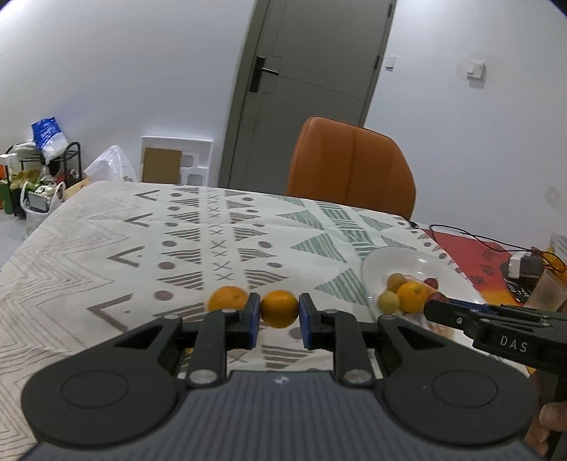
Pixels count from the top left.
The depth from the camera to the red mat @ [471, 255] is 52 cm.
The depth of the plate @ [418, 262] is 35 cm.
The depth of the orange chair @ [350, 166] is 79 cm.
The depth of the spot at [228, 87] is 136 cm.
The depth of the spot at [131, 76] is 118 cm.
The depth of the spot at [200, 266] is 28 cm.
